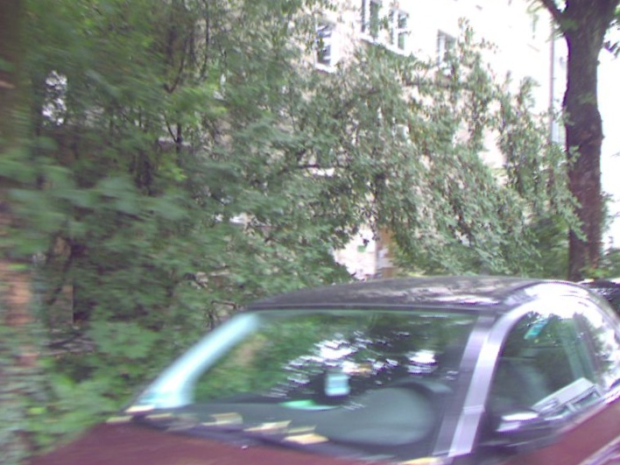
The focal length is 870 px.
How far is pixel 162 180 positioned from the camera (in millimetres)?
7625

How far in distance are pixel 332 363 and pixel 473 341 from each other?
5.23 feet

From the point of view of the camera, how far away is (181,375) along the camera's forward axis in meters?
3.55

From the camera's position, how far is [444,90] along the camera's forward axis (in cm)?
1028

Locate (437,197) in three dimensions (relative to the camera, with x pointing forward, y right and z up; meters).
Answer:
(8.83, 1.23, 0.33)

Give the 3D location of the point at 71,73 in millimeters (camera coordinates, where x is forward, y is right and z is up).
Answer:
(6442, -1809, 1146)

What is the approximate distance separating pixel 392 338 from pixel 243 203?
3652 millimetres

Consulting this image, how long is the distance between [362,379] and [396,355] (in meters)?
0.24

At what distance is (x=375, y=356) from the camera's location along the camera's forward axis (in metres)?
4.43

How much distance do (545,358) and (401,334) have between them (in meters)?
0.81

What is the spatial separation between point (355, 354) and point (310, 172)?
18.2ft

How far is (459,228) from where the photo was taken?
9290 mm

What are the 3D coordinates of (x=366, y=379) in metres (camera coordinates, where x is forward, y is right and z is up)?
(4.52, 0.28, -0.74)

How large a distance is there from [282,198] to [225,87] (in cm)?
114

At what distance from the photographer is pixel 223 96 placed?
8.18 meters

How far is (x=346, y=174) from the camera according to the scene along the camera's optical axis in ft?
30.3

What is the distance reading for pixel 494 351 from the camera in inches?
119

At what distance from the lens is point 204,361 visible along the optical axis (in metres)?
3.67
